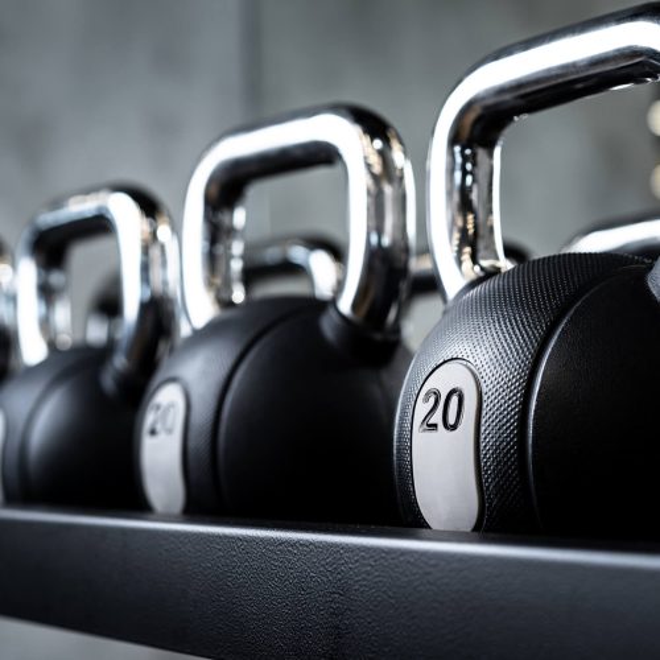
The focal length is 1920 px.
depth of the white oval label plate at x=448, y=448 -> Estimated at 994 millimetres.
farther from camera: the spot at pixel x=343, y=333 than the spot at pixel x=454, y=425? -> yes
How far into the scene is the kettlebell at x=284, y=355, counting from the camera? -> I'd say 1182 millimetres.
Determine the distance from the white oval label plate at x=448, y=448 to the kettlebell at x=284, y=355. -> Around 213 millimetres, point to point.
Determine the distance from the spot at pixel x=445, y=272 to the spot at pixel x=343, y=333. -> roughly 105 millimetres
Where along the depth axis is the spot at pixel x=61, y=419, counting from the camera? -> Maybe 1391 millimetres.
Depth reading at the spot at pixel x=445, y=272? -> Roughly 1116 millimetres.
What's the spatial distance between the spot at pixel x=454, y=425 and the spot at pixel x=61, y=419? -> They're about 476 millimetres apart.
